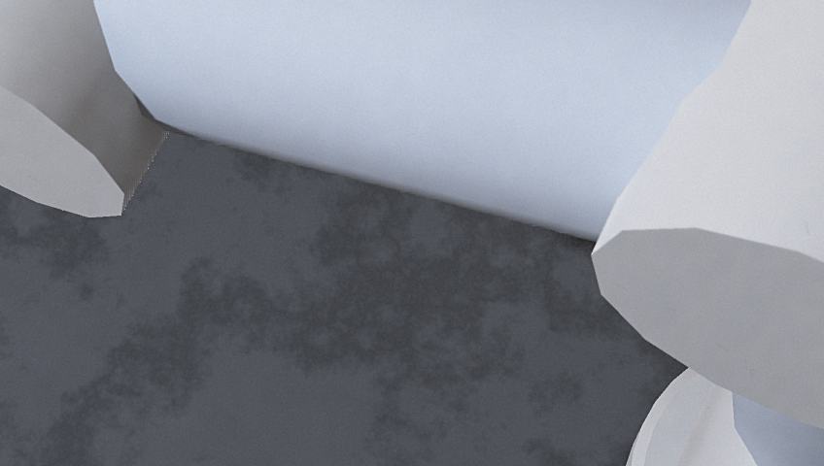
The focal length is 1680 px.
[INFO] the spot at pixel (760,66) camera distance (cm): 30.5
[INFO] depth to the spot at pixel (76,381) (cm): 61.9
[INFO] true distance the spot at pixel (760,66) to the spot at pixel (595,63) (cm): 3.4
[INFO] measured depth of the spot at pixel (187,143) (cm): 65.2
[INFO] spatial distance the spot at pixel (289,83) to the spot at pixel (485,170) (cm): 4.6
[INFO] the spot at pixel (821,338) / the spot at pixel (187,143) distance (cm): 38.3
